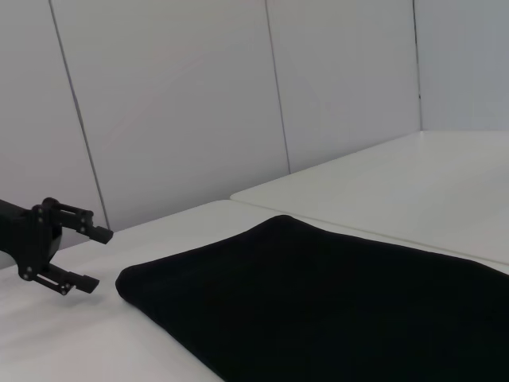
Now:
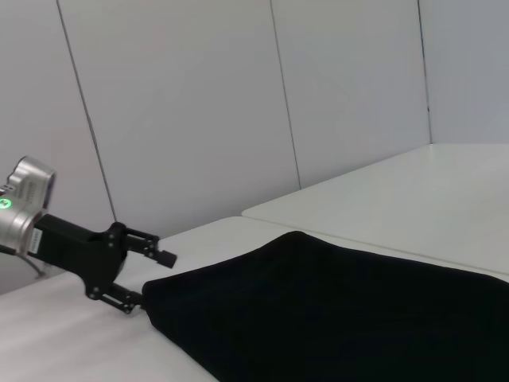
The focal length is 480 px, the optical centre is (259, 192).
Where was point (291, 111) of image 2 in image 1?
[282, 95]
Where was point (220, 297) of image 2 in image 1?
[205, 280]
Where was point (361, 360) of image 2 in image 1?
[344, 344]
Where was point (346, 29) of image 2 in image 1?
[339, 11]
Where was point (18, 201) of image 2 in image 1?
out of view
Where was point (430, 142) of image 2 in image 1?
[421, 128]
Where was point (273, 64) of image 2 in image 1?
[265, 46]
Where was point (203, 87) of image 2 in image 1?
[192, 67]
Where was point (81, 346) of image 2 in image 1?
[62, 327]
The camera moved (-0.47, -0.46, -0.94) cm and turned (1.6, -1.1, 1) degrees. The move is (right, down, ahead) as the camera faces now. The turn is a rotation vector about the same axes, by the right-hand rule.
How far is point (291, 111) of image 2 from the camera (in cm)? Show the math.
In image 1: (282, 95)
Lens distortion: small
Without the rotation = (282, 95) rotated by (-1.6, 1.1, -1) degrees = (290, 108)
Parallax in y = 108 − 111 = -3 px, too small to triangulate
Estimated depth ≈ 100.5 cm
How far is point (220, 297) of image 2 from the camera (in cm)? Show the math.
In image 1: (205, 280)
Lens distortion: small
Without the rotation = (205, 280) rotated by (-1.6, 1.1, -1) degrees = (216, 295)
Parallax in x = 216 − 220 = -4 px, too small to triangulate
Estimated depth ≈ 53.7 cm
